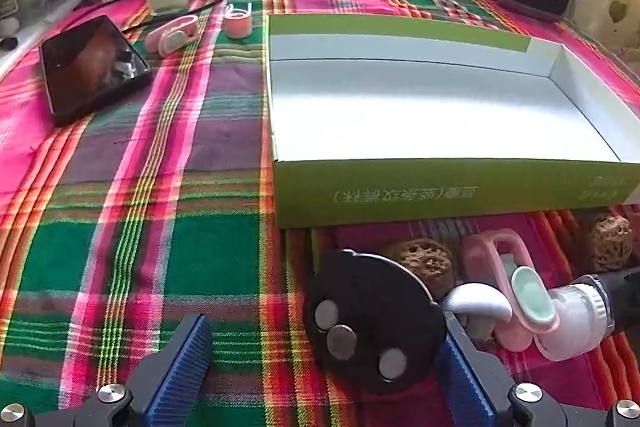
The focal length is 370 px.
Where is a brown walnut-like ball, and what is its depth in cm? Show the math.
Location: (420, 255)
Endpoints: (404, 241), (454, 284)
Size in pixels = sqrt((454 - 404)^2 + (284 - 241)^2) = 66 px
Physical size ≈ 2.2 cm
Distance from the camera = focal length * physical size / size in pixels = 370 * 2.2 / 66 = 12.3 cm
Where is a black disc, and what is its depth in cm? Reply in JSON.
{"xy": [371, 331], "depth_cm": 10.4}
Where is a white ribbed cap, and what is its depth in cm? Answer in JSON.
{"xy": [597, 306], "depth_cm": 10.2}
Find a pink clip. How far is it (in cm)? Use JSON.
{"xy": [492, 253], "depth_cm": 12.2}
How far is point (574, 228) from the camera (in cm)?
15.8
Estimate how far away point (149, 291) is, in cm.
12.9
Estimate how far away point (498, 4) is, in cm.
40.4
